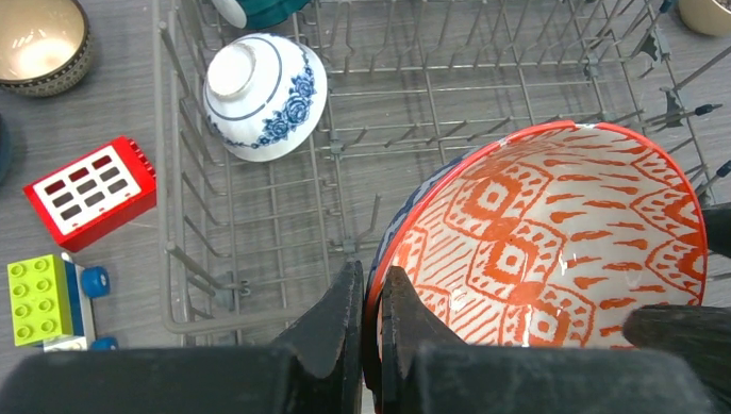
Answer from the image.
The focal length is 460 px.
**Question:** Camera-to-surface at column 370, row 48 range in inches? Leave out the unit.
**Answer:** 21.2

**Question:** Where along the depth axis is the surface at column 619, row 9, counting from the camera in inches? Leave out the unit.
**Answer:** 23.8

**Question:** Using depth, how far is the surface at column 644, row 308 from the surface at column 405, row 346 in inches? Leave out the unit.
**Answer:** 4.8

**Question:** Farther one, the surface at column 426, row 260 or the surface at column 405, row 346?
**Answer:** surface at column 426, row 260

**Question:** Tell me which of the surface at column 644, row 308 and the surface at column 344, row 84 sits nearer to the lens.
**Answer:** surface at column 644, row 308

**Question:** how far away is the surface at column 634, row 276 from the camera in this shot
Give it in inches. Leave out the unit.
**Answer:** 6.5

